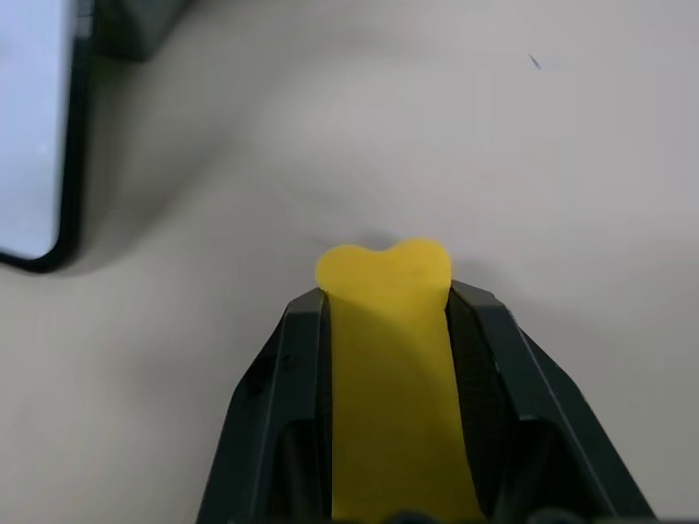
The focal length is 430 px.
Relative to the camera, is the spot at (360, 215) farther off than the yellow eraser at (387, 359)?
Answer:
yes
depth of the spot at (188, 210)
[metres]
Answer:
approximately 0.136 metres
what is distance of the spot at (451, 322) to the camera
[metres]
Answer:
approximately 0.088 metres
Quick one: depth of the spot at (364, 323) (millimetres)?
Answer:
approximately 91 millimetres
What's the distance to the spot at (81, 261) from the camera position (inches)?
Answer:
approximately 5.1 inches
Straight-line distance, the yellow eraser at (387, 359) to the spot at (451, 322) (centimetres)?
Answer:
approximately 1.5 centimetres
